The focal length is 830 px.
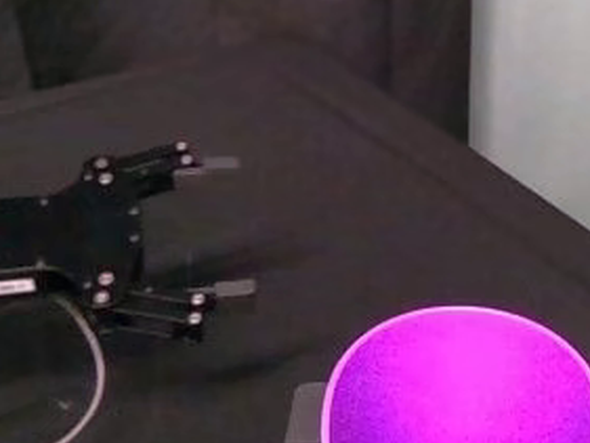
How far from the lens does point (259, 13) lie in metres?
0.895

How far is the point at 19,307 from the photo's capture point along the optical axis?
1.810 feet

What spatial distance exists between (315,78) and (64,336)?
0.387 m

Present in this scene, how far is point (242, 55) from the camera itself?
87.2 centimetres

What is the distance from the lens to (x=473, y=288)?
535 mm

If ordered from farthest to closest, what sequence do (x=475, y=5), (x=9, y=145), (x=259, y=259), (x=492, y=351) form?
(x=475, y=5) > (x=9, y=145) > (x=259, y=259) > (x=492, y=351)

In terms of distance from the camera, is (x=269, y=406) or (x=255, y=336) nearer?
(x=269, y=406)

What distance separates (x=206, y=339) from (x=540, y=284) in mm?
215

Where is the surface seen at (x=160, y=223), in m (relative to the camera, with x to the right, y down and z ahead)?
(-0.096, 0.000, 0.623)

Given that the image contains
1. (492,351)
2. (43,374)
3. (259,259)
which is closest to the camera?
(492,351)

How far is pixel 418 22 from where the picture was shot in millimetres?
950

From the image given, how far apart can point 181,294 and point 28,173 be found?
0.348 metres

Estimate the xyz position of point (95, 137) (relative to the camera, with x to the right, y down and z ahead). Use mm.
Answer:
(-171, -74, 741)

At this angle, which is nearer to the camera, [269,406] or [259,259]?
[269,406]

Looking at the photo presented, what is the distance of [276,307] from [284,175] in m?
0.159

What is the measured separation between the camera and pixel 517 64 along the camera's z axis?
1.034 m

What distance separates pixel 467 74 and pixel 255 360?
64.8 cm

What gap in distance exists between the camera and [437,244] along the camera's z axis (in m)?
0.576

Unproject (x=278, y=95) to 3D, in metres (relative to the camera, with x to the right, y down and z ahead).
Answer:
(-0.015, -0.120, 0.784)

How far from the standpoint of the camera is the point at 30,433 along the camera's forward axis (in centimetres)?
46.6

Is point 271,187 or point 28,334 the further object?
point 271,187

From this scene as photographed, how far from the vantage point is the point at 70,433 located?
0.463m

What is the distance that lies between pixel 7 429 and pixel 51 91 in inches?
17.07
